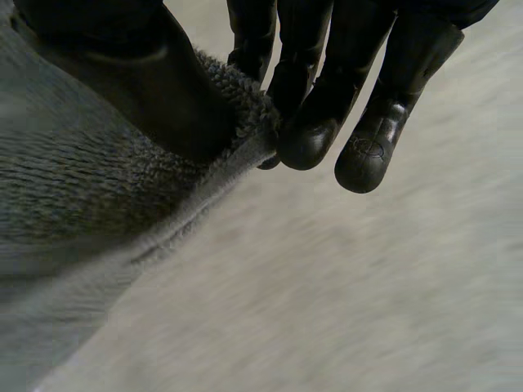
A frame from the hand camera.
Q1. From this vantage point, how far off is pixel (195, 23)? Tell me briefly.
A1. The depth of pixel (195, 23) is 60.6 centimetres.

Q2. From this vantage point, how far off is pixel (400, 297)? Tell me briefly.
A2. The depth of pixel (400, 297) is 55.1 centimetres.

Q3. From this vantage point, how far off is pixel (509, 108)? Tell me briefly.
A3. The depth of pixel (509, 108) is 60.0 centimetres.

Q4. From this vantage point, how far off is pixel (262, 344)? Tell me briefly.
A4. The depth of pixel (262, 344) is 53.5 centimetres.

